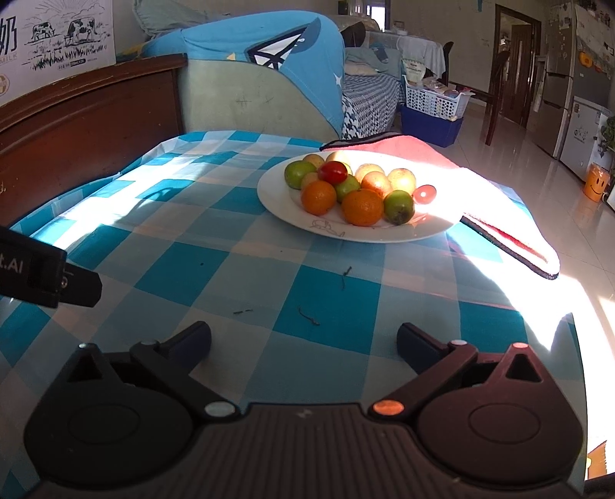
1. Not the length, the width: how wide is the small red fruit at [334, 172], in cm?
2.5 centimetres
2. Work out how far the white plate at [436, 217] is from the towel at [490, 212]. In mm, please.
66 millimetres
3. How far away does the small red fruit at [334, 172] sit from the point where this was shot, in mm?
234 millimetres
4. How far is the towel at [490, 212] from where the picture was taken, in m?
0.232 metres
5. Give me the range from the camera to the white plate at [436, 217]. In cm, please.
22.7 centimetres
